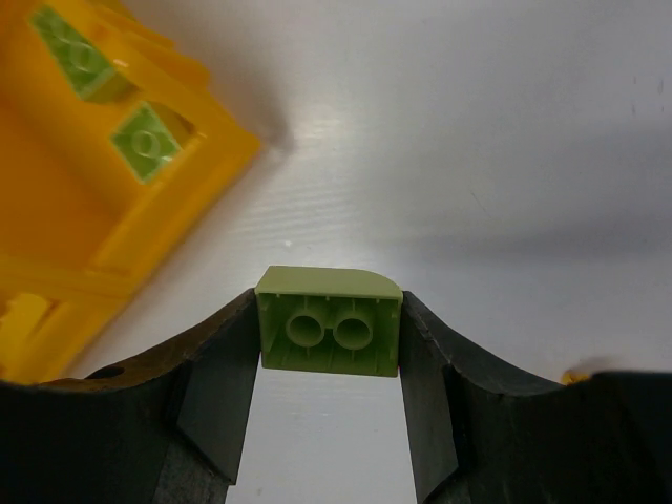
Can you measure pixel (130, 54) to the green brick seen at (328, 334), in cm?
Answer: roughly 12.3 cm
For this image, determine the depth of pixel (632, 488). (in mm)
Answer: roughly 33 mm
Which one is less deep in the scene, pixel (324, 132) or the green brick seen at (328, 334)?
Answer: the green brick seen at (328, 334)
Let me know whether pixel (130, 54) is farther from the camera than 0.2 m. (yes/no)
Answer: no
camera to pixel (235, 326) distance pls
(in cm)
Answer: roughly 11.5 cm
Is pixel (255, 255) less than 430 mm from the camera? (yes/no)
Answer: yes
